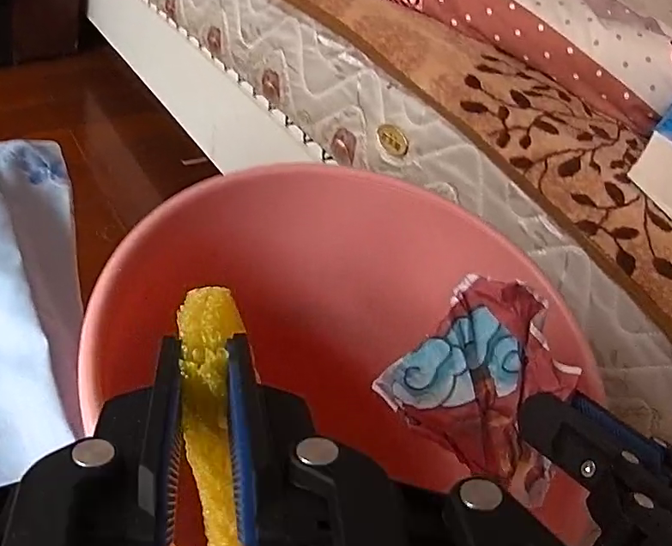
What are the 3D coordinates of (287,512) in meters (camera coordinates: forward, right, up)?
(0.075, -0.006, -0.037)

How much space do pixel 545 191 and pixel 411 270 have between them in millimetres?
225

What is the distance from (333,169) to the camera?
26.9 cm

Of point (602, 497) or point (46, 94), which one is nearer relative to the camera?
point (602, 497)

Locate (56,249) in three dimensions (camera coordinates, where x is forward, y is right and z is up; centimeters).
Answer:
(22.5, -13.1, 1.0)

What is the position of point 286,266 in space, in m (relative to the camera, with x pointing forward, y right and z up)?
(0.295, -0.028, 0.004)

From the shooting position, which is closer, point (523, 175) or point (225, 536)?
point (225, 536)

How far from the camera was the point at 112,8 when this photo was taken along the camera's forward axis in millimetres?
1023

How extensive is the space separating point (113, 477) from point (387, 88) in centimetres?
56.2

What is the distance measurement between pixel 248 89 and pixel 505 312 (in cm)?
67.4

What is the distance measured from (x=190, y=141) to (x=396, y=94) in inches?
26.55

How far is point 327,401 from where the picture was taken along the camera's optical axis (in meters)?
0.356

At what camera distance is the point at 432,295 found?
1.013 ft

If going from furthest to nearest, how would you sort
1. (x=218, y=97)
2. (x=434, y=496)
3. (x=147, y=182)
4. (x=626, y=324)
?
1. (x=147, y=182)
2. (x=218, y=97)
3. (x=626, y=324)
4. (x=434, y=496)

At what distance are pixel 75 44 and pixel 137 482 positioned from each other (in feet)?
4.572

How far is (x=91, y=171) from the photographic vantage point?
959mm

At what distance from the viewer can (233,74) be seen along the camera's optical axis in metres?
0.782

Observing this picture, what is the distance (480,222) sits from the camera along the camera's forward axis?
10.90 inches

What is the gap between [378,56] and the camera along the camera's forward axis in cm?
55.3

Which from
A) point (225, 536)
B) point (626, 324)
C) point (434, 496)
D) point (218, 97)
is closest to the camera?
point (434, 496)

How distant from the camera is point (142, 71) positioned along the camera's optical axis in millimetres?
1012

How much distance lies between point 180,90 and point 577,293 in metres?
0.772

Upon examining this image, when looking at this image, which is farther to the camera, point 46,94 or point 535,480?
point 46,94
